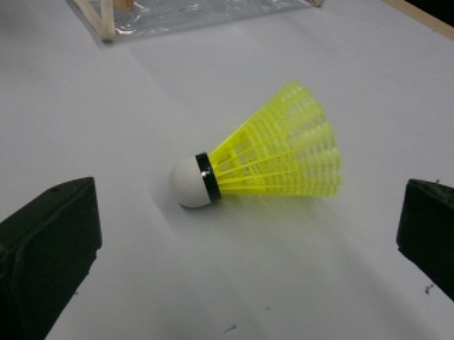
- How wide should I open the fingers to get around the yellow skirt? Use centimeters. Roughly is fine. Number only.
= 5
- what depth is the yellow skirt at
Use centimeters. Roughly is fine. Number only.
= 14
